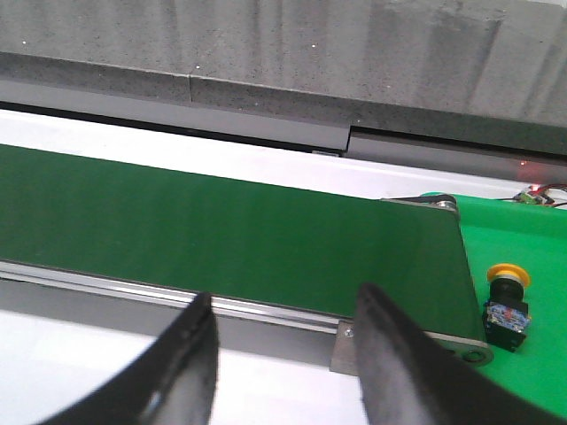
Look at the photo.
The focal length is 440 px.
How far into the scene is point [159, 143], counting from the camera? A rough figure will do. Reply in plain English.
From where the picture was taken, point [159, 143] is about 62 cm away.
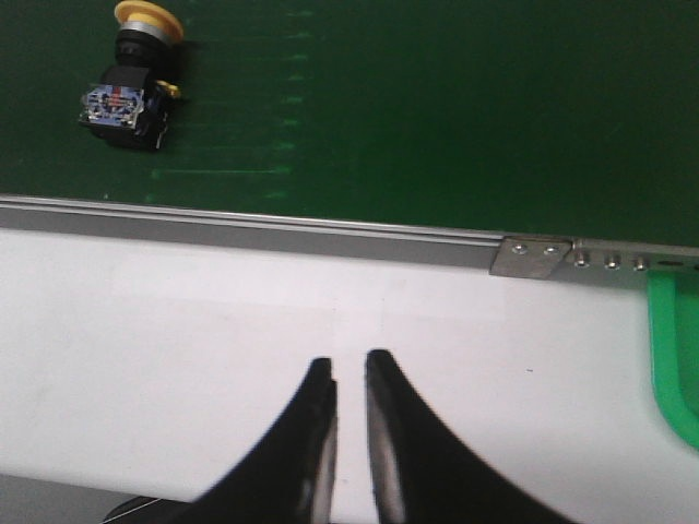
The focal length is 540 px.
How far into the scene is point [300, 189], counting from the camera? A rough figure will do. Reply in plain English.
From where the picture was taken, point [300, 189] is about 30 cm away.
